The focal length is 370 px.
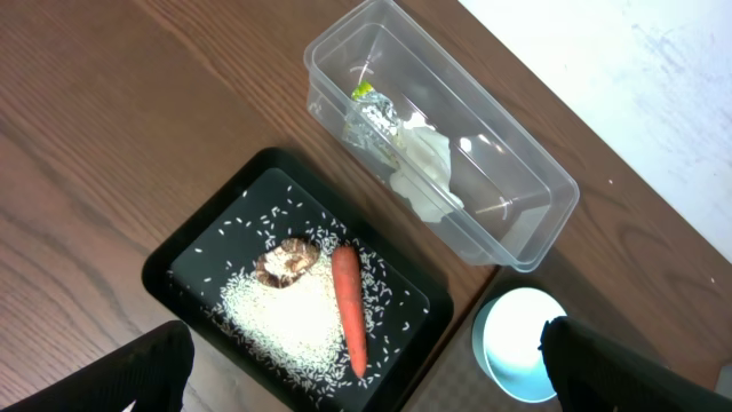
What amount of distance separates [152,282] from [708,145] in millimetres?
690

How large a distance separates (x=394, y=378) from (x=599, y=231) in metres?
0.367

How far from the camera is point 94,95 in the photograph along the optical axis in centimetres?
38.8

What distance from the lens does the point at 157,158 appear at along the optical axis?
391 millimetres

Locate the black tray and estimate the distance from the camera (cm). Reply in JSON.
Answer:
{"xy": [184, 269], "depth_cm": 37.1}

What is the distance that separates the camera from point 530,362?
44.7cm

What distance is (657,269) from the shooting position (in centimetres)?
54.8

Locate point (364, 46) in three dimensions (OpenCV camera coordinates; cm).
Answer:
(-0.6, -19.4, 44.8)

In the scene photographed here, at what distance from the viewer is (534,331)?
0.454m

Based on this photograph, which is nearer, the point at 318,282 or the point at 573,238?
the point at 318,282

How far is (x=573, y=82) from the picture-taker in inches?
21.34

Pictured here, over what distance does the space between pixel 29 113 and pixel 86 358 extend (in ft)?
0.813

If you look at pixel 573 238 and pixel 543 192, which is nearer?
pixel 543 192

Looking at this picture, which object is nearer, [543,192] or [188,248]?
[188,248]

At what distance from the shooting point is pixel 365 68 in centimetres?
48.2

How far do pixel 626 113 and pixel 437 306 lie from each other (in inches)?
15.39

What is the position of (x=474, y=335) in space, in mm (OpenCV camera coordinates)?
(123, 152, 435)

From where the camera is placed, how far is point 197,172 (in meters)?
0.399
